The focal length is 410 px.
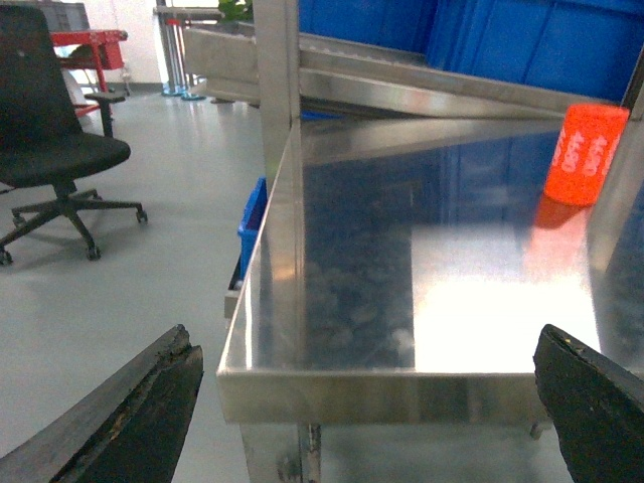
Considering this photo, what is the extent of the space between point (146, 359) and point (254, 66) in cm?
69.5

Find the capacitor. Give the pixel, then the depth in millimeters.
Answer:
(585,153), 363 millimeters

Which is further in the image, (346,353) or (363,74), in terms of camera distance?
(363,74)

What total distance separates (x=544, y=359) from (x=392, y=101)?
660 mm

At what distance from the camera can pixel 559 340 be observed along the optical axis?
0.089 m

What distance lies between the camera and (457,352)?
22.8cm

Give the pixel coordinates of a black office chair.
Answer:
(56, 162)

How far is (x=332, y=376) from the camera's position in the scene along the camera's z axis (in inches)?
8.61

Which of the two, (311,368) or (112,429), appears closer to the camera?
(112,429)

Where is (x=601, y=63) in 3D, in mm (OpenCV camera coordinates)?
(493, -338, 728)

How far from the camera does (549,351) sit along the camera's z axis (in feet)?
0.303

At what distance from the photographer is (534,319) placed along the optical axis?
25.1 centimetres

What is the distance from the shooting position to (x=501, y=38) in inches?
28.21

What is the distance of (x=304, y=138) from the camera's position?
0.606 metres

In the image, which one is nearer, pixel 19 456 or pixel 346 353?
pixel 19 456

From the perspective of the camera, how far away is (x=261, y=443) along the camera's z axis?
0.288 metres

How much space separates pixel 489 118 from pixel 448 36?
8.49 inches

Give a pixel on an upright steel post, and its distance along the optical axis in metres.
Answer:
(278, 81), 0.654 metres

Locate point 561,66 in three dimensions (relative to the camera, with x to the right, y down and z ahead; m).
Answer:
(0.425, -0.335, 0.735)

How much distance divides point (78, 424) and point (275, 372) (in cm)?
15.8
